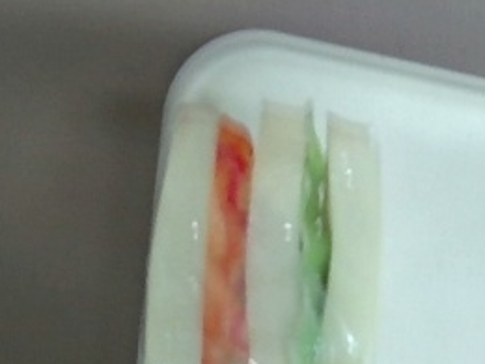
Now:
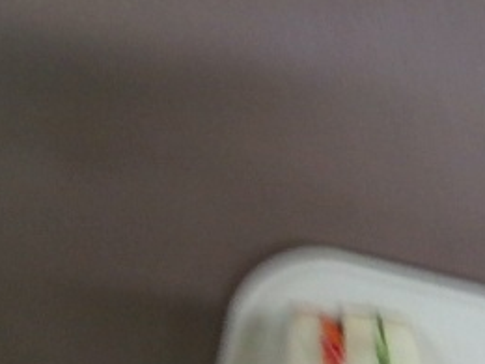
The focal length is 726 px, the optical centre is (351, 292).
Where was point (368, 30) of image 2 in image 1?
out of view
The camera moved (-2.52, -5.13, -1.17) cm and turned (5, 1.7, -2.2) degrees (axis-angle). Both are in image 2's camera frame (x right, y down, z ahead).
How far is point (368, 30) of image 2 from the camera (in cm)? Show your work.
In image 1: out of view, so can't triangulate
Estimated depth ≈ 24.4 cm
